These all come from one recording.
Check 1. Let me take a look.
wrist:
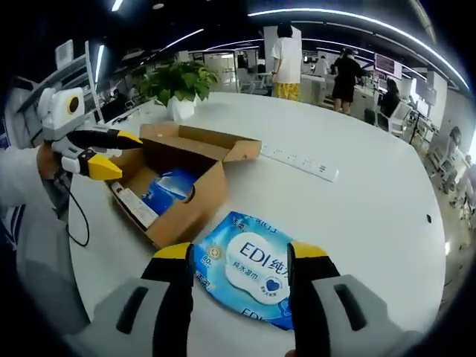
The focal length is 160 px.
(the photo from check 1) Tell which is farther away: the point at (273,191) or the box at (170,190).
point at (273,191)
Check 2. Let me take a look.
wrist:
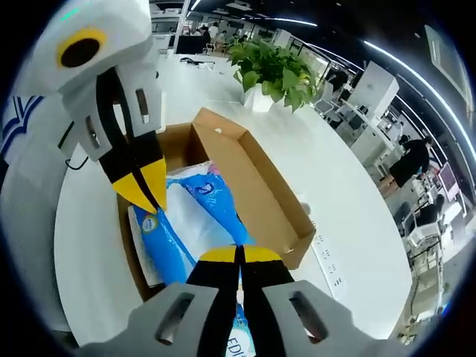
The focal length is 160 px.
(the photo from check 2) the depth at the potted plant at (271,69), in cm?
41.9
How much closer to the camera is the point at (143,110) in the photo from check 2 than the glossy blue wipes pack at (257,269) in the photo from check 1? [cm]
6.9
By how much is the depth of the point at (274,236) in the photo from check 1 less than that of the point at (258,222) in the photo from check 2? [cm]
3.5
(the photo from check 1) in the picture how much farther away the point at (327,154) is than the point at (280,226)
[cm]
14.2
